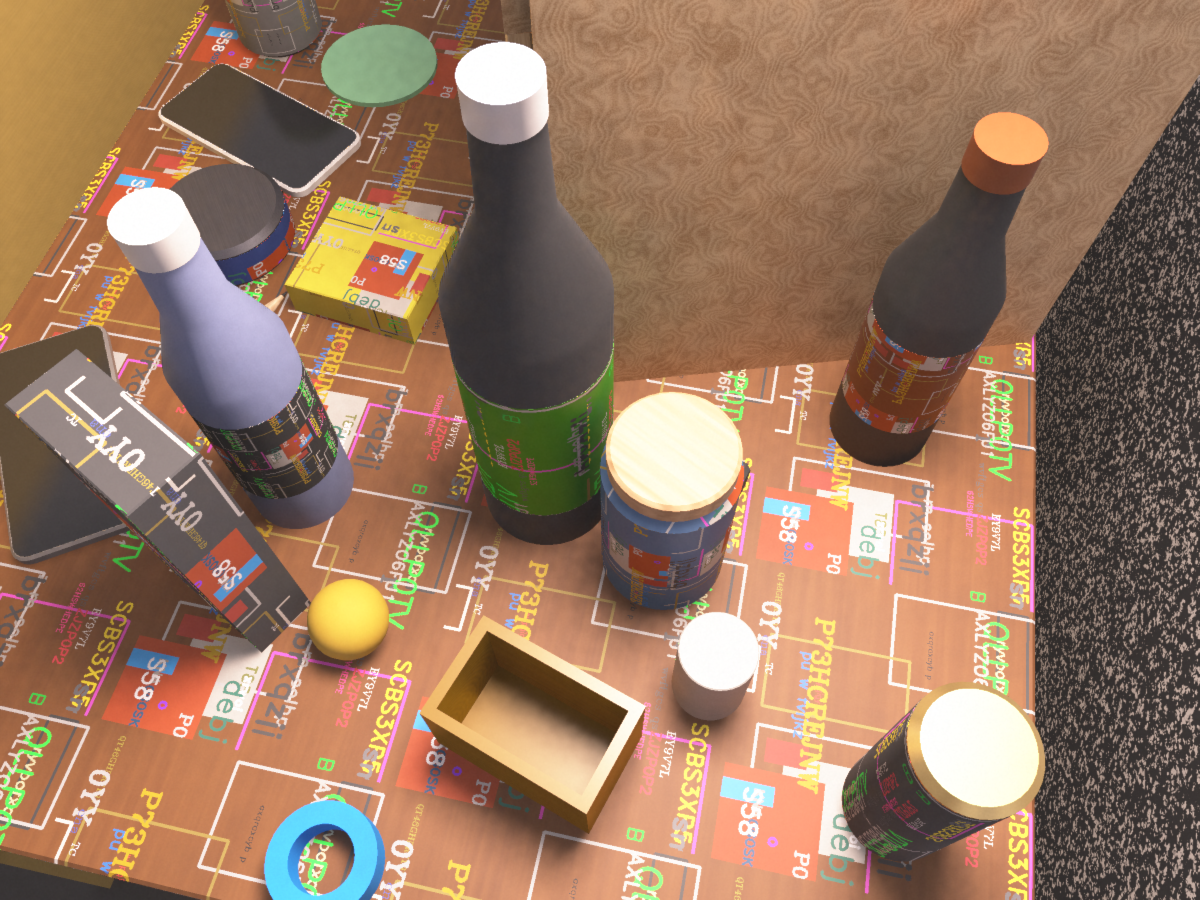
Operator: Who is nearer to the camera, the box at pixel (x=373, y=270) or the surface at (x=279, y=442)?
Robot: the surface at (x=279, y=442)
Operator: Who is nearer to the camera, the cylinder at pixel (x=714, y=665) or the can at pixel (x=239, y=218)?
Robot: the cylinder
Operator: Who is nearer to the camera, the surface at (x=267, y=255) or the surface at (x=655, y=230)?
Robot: the surface at (x=655, y=230)
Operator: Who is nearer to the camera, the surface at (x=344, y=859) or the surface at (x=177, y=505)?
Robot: the surface at (x=177, y=505)
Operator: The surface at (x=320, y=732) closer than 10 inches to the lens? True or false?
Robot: false
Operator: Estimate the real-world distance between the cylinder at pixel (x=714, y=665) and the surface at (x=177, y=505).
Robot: 10.0 inches
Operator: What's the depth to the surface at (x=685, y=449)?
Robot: 18.0 inches
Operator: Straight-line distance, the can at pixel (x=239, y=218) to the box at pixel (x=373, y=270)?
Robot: 3.9 inches
